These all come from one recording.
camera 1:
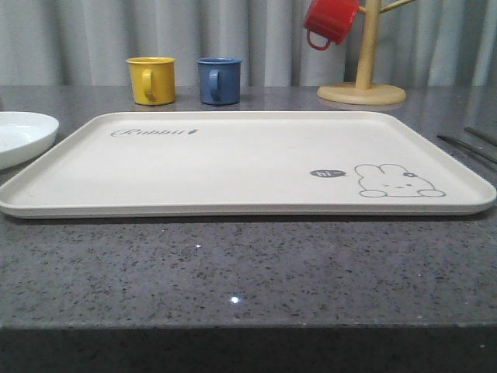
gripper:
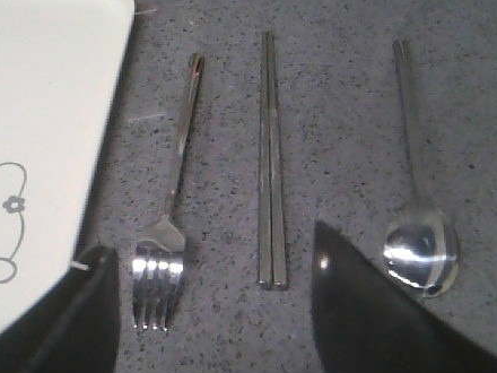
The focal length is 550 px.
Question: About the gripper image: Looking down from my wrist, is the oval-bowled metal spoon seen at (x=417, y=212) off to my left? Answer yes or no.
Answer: No

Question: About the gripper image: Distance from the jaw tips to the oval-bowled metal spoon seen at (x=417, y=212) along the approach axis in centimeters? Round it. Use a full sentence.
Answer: Projected onto the approach axis, the distance from the fingertips to the oval-bowled metal spoon seen at (x=417, y=212) comes to 16cm.

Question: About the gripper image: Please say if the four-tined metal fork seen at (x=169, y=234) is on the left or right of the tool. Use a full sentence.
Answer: To line up with the four-tined metal fork seen at (x=169, y=234), the gripper must shift left.

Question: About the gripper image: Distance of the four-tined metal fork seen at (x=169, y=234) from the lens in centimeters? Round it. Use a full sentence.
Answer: The camera is separated from the four-tined metal fork seen at (x=169, y=234) by 28cm.

